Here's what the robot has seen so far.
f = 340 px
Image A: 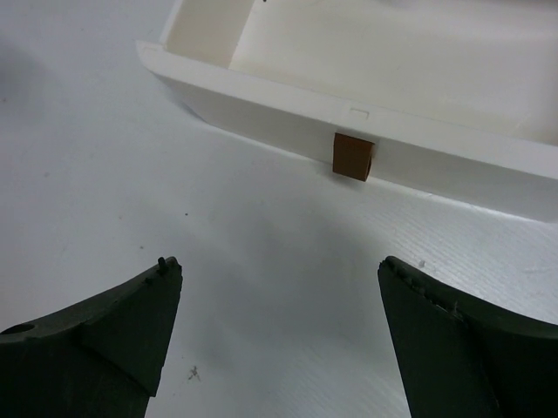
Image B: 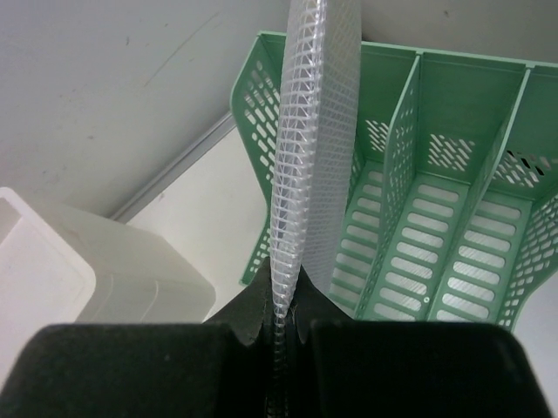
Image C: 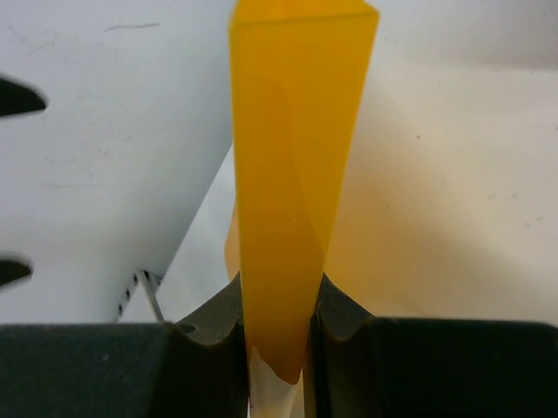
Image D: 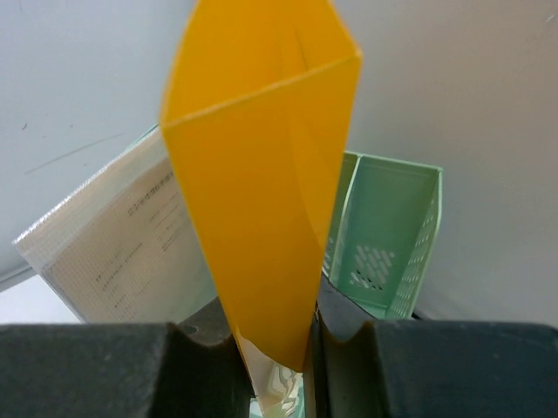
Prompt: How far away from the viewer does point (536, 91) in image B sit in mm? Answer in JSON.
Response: {"estimate_mm": 267}

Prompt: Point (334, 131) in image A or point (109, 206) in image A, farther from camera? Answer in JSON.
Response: {"estimate": "point (109, 206) in image A"}

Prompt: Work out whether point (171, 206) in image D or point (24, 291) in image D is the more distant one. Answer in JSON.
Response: {"estimate": "point (24, 291) in image D"}

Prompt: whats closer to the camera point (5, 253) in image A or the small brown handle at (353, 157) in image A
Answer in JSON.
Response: {"estimate": "small brown handle at (353, 157) in image A"}

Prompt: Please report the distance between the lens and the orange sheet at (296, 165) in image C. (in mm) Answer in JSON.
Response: {"estimate_mm": 56}

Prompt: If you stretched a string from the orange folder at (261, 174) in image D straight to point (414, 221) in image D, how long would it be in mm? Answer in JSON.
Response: {"estimate_mm": 358}

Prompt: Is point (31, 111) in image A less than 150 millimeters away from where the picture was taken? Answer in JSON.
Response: {"estimate": false}

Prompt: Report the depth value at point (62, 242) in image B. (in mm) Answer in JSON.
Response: {"estimate_mm": 370}

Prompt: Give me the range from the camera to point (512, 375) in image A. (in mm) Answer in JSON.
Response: {"estimate_mm": 63}

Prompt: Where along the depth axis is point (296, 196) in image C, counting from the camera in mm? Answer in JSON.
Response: {"estimate_mm": 59}

